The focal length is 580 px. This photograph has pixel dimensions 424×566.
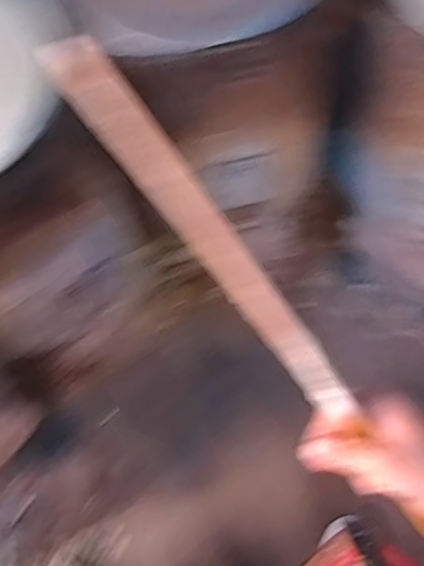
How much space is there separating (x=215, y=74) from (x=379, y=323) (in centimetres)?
89.5

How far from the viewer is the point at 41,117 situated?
2.210 feet

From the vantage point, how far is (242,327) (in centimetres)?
145.1

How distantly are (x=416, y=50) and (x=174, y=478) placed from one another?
3.602ft

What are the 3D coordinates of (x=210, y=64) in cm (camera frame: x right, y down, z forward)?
(-0.1, -28.3, 74.3)

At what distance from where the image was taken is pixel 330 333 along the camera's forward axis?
1493 millimetres

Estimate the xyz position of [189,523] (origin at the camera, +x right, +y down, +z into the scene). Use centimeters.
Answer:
(-5.3, 58.0, 142.4)

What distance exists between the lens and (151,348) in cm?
141.4

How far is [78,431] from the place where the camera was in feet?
4.405

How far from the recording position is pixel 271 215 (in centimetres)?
110.0

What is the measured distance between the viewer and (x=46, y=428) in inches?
51.19

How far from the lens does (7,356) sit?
1.113 m

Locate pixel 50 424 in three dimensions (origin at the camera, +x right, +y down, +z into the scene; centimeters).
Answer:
(-35.5, 31.1, 130.6)

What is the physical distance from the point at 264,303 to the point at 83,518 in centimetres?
110.8

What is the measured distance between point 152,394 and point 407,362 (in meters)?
0.655

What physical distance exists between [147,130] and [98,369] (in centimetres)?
108.8

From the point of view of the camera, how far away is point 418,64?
765 mm

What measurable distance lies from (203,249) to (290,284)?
109.9 cm
